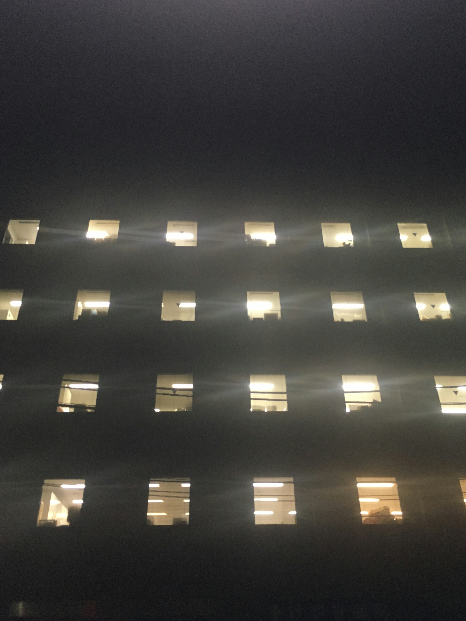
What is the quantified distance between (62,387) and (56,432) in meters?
1.71

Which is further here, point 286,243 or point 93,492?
point 286,243

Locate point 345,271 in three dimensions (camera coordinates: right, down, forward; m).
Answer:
(4.97, -1.70, 19.70)

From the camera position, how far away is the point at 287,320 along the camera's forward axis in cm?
1848

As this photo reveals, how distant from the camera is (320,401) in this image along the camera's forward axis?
16915mm

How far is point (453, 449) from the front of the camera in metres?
16.2

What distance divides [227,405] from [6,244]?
12.0 meters

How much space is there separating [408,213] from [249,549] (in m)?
16.2

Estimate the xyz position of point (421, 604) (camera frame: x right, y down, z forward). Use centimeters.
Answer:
(596, 929, 1399)

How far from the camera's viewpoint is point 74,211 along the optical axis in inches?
811

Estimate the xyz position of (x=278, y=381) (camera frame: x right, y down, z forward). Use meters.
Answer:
(1.81, 2.81, 17.53)

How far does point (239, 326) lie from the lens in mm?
18199

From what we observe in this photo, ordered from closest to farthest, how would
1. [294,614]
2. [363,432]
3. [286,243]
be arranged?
[294,614] → [363,432] → [286,243]

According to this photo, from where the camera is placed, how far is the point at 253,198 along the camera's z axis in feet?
69.9

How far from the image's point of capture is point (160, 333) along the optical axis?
17932 millimetres

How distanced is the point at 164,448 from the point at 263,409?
392 centimetres

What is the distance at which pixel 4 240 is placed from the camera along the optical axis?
19944 millimetres

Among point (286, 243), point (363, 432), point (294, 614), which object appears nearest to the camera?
point (294, 614)

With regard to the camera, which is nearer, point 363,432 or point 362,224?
point 363,432

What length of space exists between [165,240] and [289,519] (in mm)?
12475

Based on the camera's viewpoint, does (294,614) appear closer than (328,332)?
Yes

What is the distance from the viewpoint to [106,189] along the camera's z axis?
21116 mm

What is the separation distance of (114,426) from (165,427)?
6.13ft
